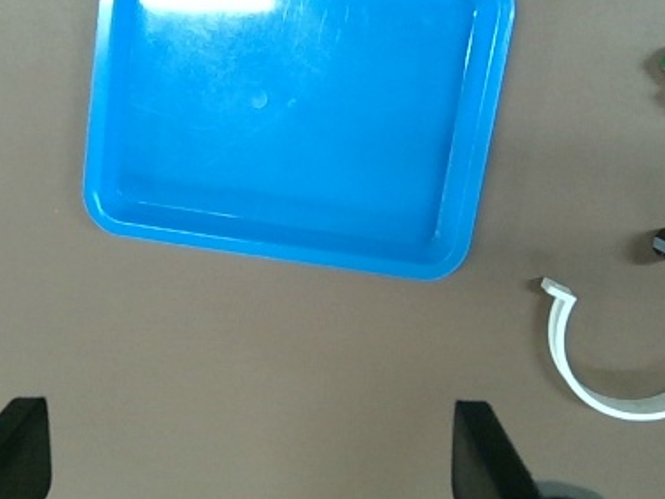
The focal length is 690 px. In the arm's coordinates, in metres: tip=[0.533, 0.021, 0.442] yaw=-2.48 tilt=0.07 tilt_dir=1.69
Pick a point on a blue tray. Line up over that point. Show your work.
Blue tray: pixel (294, 89)
Spot straight below the gripper: (299, 178)
Offset right in the image ≈ -0.003 m
Offset up in the image ≈ 0.078 m
Image right, in the arm's axes = (cos(yaw), sin(yaw)) = (cos(-2.48), sin(-2.48)) = (-0.789, -0.614)
Image up, in the arm's axes = (-sin(yaw), cos(yaw)) = (0.614, -0.789)
Move = offset right × image right + offset up × image up = -0.003 × (-0.789, -0.614) + 0.078 × (0.614, -0.789) = (0.050, -0.060) m
Goal = tip + move = (0.533, 0.021) + (0.050, -0.060) = (0.583, -0.039) m
Distance to move = √(0.050² + (-0.060)²) = 0.078 m
Lined up already (within 0.02 m)? 0.078 ≥ 0.02, so no
